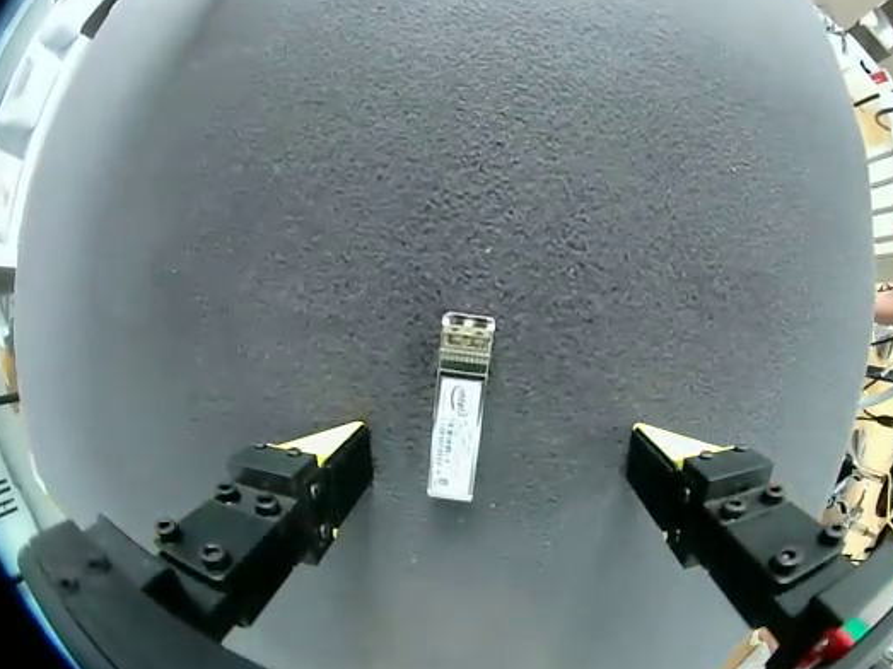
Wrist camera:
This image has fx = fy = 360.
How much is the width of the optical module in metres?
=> roughly 0.013 m
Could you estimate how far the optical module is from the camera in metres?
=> It's roughly 0.094 m from the lens.
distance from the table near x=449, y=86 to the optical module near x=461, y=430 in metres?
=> Looks like 0.107 m.
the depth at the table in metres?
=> Looks like 0.104 m.
